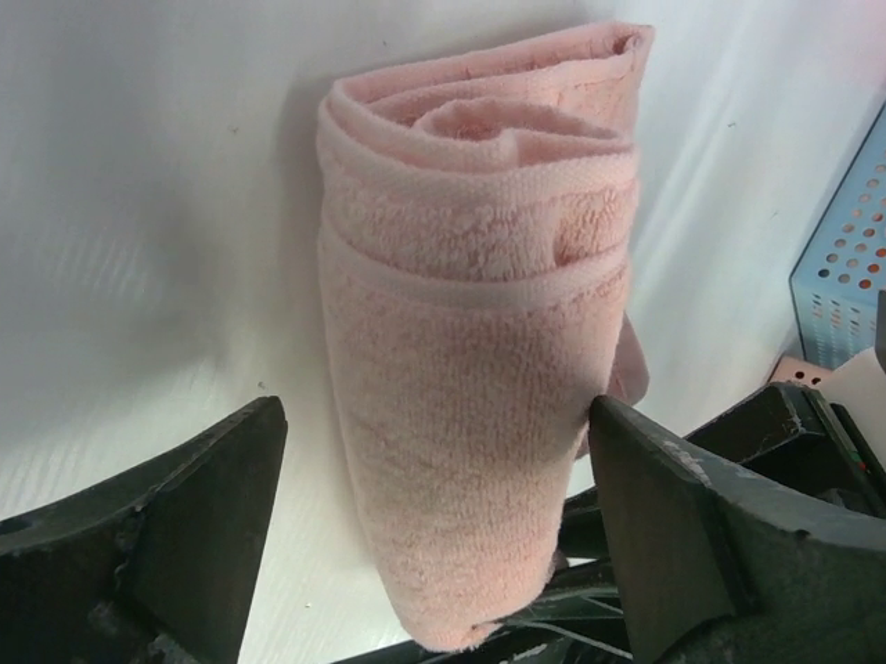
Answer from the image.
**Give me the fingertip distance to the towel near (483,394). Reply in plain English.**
Around 1.7cm, I'd say.

